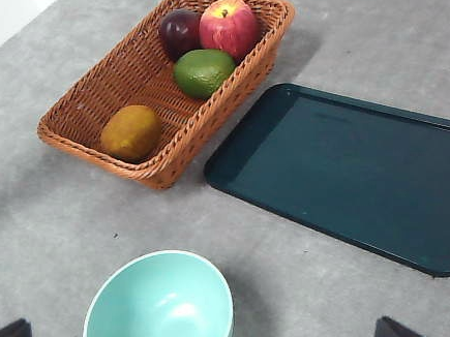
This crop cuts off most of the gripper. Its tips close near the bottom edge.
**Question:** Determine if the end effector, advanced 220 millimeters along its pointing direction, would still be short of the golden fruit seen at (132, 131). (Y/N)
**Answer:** Y

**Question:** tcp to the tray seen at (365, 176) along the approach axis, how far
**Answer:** 32.2 centimeters

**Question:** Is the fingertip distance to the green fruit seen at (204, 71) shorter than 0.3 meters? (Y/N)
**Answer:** N

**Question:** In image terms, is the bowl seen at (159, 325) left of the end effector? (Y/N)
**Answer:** Y

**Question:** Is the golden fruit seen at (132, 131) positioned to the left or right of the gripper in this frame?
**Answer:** left

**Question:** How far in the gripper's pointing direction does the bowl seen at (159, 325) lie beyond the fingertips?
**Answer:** 23.9 centimeters

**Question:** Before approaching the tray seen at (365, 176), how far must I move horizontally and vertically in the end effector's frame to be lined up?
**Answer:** right: 15.3 centimeters and down: 4.8 centimeters

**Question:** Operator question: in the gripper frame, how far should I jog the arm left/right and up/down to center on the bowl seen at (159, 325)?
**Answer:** left: 3.8 centimeters and down: 15.8 centimeters

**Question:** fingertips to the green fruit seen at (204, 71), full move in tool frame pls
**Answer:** right: 0.2 centimeters, up: 3.9 centimeters and forward: 43.4 centimeters

